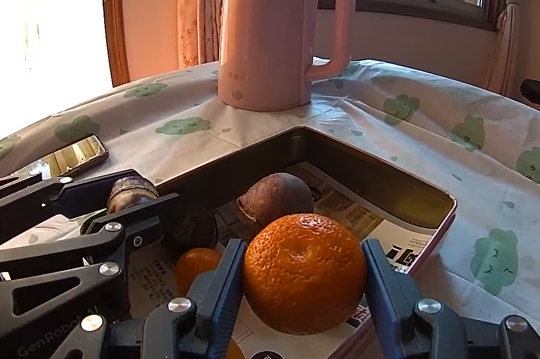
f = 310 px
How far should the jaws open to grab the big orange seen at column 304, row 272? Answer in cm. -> 4.2
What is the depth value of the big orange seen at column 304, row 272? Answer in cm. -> 9.3
